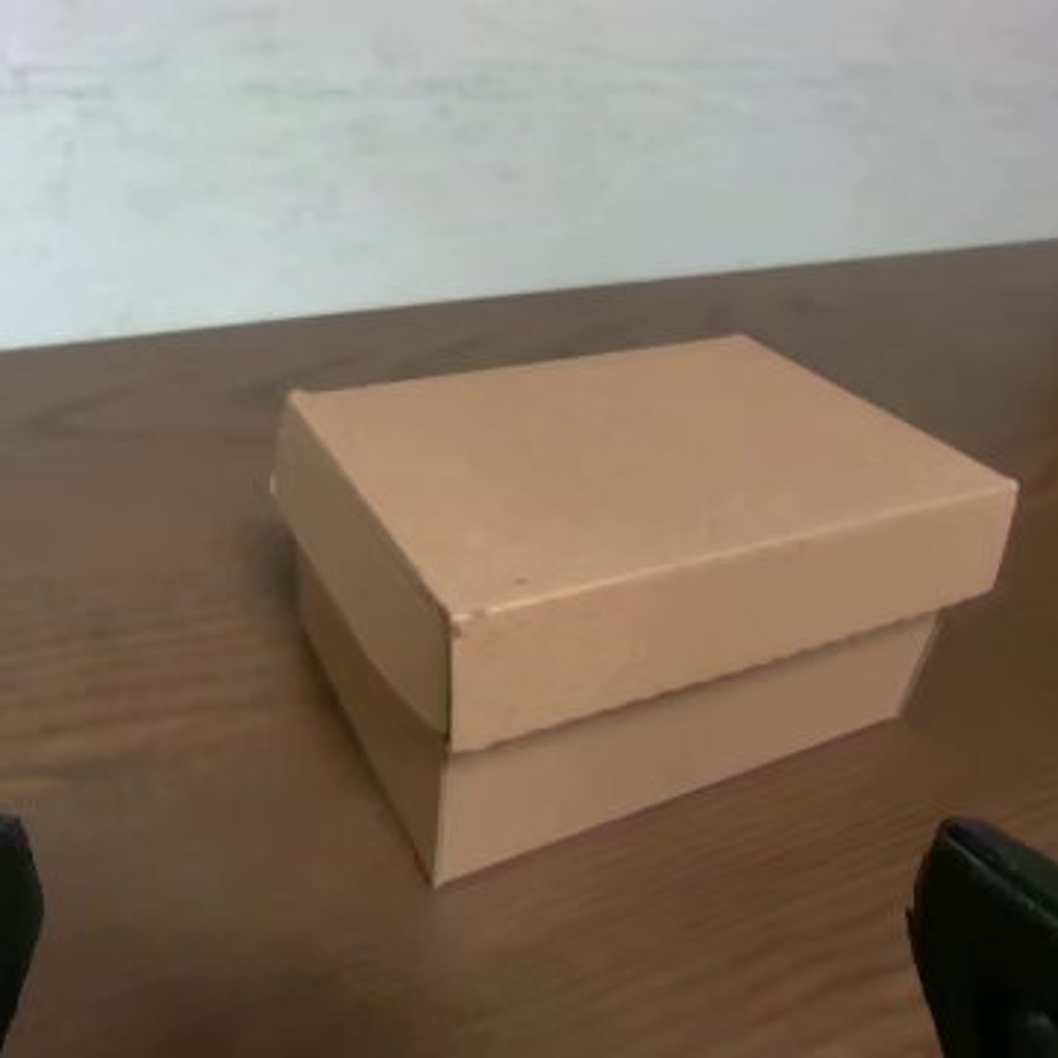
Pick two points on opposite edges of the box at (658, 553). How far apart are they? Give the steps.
Real size ≈ 15.5 cm
Endpoints: (587, 359), (737, 770)
Size in the image = √((737 − 587)² + (770 − 359)²) = 438 px
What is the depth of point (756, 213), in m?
0.754
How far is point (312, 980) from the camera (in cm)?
26.1
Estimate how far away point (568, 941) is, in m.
0.275
